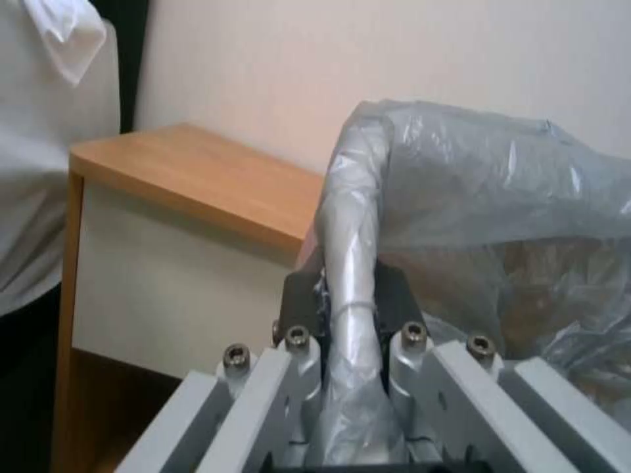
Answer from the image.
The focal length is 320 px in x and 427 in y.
sensor-to-surface at (x=43, y=222) distance: 375 mm.
more distant: the surface at (x=545, y=228) or the surface at (x=62, y=367): The surface at (x=62, y=367).
the surface at (x=210, y=334) distance from the surface at (x=500, y=415): 332 mm.
straight-line distance the surface at (x=62, y=367) to the surface at (x=452, y=97): 694 mm.
the surface at (x=132, y=146) depth value: 375 mm.
Distance (the surface at (x=545, y=228), the surface at (x=43, y=222)): 494 mm.
